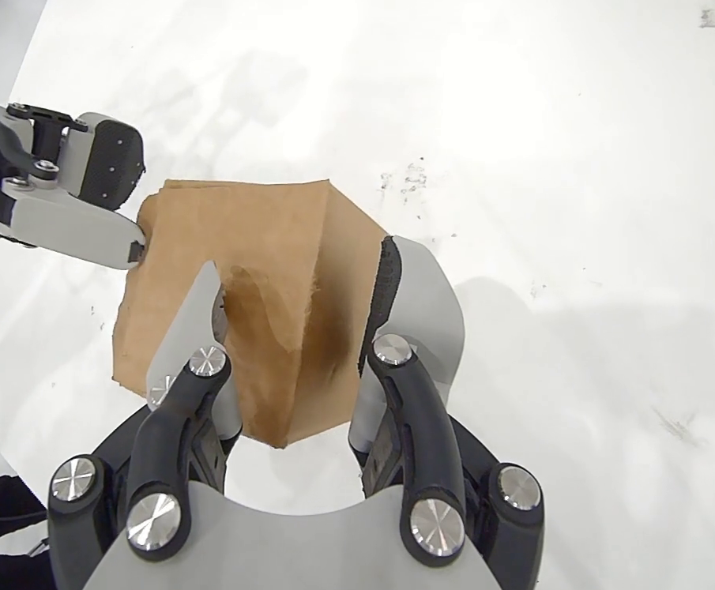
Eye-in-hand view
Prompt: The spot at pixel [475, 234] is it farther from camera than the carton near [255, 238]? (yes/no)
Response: Yes.

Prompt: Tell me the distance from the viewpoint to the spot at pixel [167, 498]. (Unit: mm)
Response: About 60mm.

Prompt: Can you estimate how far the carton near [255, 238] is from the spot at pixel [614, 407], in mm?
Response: About 147mm.

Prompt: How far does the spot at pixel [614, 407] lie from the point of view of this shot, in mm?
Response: About 151mm.

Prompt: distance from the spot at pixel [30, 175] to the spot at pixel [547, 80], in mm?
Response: About 226mm.

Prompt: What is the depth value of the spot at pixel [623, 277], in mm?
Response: About 154mm.

